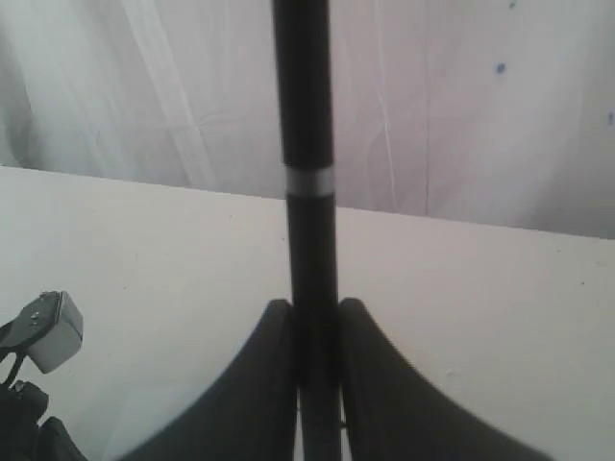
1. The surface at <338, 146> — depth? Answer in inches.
26.7 in
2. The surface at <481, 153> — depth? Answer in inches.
23.1 in
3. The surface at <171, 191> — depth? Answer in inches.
27.9 in
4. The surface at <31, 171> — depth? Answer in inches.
33.6 in
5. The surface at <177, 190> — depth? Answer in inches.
27.9 in
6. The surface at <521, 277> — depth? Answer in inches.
18.0 in
